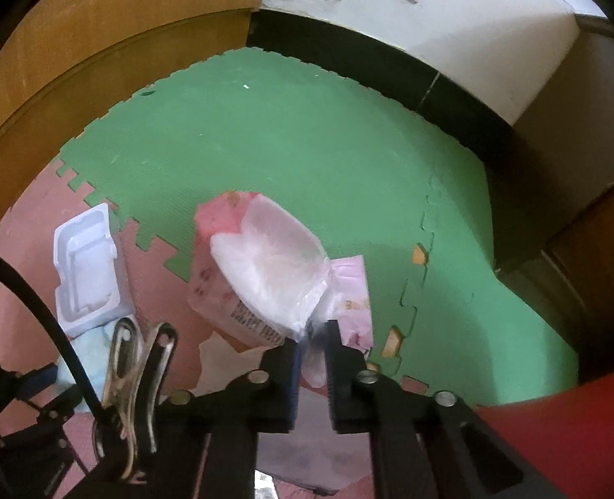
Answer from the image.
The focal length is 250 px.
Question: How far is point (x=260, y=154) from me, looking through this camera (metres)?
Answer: Somewhere near 0.301m.

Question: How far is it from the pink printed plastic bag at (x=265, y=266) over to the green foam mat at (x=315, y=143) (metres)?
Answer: Straight line: 0.270m.

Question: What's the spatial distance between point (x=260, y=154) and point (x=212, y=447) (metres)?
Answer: They're about 0.308m apart.

